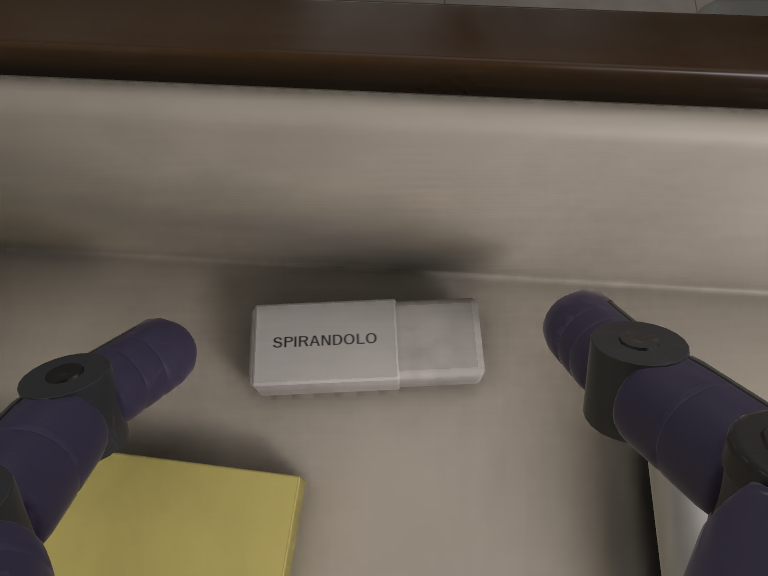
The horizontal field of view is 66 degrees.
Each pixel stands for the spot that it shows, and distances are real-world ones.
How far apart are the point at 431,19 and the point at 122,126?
0.218ft

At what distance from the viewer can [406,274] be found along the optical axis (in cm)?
17.6

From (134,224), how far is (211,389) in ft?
0.164

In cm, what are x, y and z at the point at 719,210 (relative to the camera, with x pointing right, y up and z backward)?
(7.6, 1.8, -13.4)

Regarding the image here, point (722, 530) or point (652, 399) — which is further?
point (652, 399)

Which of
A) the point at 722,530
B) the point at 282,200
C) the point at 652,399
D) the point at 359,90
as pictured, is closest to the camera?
the point at 722,530

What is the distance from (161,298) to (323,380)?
0.059m

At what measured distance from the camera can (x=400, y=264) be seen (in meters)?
0.173

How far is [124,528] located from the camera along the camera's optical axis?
5.51 inches

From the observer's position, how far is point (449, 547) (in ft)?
0.481

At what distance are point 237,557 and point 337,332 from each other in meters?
0.059

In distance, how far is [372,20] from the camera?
11.6cm

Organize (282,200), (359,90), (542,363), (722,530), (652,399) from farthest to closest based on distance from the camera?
(542,363), (282,200), (359,90), (652,399), (722,530)

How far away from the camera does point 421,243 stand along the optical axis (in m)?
0.160

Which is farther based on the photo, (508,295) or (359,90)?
(508,295)

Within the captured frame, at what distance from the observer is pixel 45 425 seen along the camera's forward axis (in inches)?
3.84

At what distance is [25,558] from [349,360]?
0.290ft

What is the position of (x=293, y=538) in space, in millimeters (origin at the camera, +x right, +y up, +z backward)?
(-22, -61, -144)

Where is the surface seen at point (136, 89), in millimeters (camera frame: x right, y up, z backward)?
(-50, 40, -118)

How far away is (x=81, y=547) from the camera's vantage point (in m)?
0.139

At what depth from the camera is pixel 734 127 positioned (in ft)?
0.369

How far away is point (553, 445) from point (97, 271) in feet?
0.463
